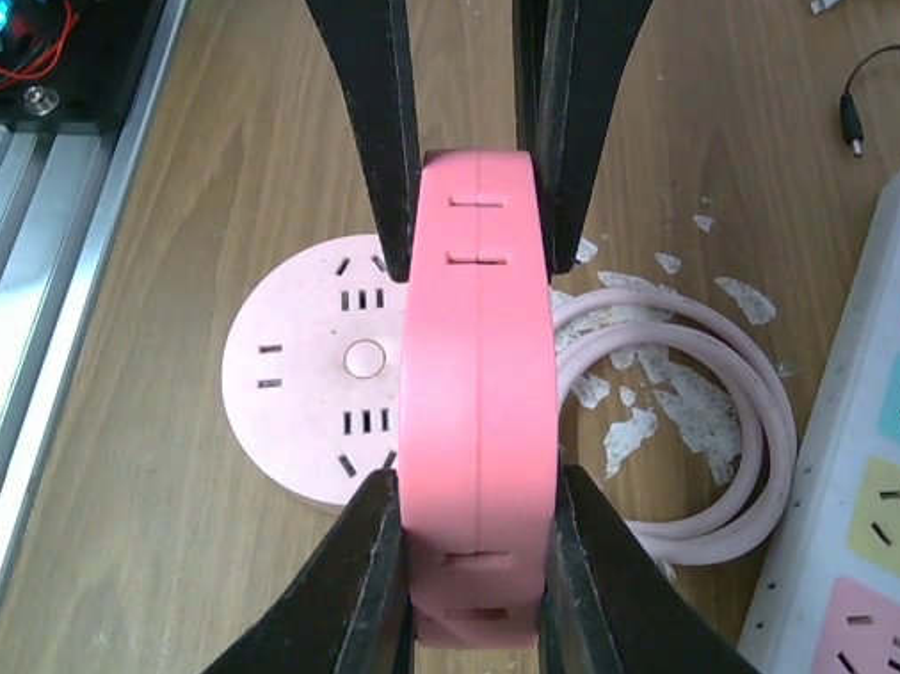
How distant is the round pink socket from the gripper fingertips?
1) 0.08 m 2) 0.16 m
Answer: 2
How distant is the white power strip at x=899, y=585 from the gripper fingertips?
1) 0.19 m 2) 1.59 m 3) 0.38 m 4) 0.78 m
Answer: 1
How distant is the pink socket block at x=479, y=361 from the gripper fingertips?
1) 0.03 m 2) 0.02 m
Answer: 1
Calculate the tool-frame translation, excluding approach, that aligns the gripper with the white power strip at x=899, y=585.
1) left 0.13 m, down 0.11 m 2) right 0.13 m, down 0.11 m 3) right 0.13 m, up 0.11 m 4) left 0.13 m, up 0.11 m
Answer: 2
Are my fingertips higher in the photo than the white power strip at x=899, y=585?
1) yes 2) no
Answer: 1
